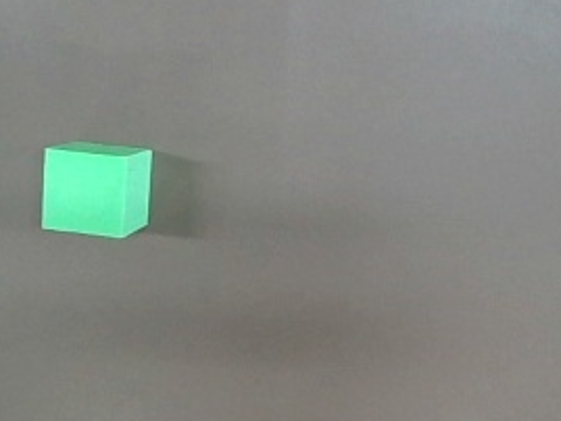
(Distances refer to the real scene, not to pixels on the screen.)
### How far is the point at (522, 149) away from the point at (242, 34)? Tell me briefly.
Roughly 23.7 cm in a straight line.

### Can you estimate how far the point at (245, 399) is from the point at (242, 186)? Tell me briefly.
18.1 cm

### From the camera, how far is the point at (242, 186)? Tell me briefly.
The point at (242, 186) sits about 66.4 cm away.

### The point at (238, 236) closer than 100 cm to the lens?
yes

